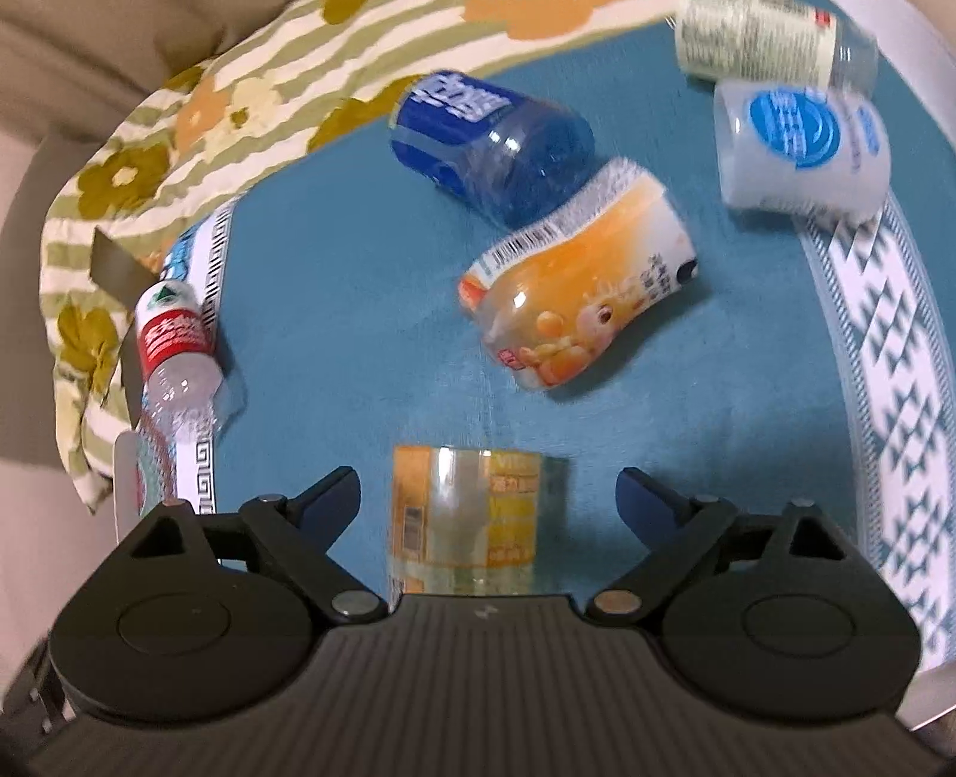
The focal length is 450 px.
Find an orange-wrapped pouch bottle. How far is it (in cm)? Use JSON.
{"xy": [549, 295], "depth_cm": 14.7}
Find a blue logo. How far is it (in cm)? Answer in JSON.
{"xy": [798, 125], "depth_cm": 11.9}
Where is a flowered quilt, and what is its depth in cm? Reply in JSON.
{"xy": [323, 71], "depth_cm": 66.1}
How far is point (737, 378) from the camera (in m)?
0.17
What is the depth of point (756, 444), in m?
0.16
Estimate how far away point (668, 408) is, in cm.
17.9
